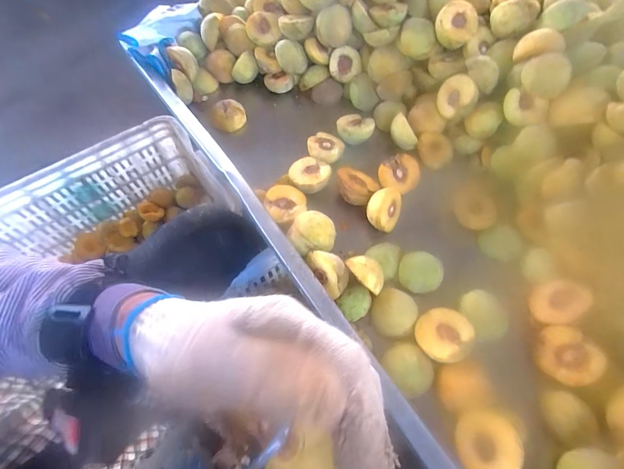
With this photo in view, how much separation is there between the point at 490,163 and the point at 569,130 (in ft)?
0.340

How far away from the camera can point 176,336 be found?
0.510 feet

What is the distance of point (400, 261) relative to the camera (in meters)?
0.437

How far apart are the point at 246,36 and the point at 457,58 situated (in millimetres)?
372

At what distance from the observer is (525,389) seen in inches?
14.78

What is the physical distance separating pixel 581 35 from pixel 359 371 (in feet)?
1.913

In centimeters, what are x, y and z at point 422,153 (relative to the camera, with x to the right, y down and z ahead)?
(18.2, -13.4, 54.3)

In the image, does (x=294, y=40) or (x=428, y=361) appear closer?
(x=428, y=361)

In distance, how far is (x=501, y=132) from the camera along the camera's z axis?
1.624 ft

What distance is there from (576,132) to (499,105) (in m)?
0.104

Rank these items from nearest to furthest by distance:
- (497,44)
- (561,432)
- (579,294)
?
(561,432) → (579,294) → (497,44)

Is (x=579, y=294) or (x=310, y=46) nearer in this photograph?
(x=579, y=294)

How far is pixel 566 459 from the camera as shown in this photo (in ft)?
1.091

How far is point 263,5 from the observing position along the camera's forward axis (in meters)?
0.625

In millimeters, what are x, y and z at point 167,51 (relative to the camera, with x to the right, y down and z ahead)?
(-260, -329, 591)

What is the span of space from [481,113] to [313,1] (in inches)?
13.10

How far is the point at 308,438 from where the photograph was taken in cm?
13.9

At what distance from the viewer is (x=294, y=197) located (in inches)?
18.85

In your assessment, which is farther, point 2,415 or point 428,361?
point 428,361

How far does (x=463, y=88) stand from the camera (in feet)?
1.581

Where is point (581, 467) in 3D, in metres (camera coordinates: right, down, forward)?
(0.265, 0.228, 0.323)

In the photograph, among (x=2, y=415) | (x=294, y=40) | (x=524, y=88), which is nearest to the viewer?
(x=2, y=415)

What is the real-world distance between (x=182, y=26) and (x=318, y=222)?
0.519m
